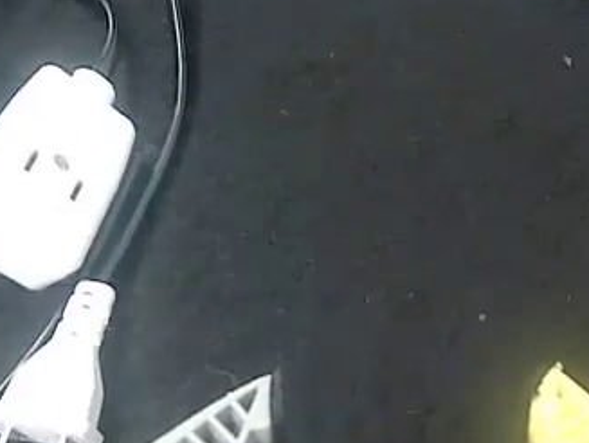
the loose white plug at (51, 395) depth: 18 cm
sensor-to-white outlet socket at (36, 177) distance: 20 cm
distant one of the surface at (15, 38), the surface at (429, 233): The surface at (15, 38)
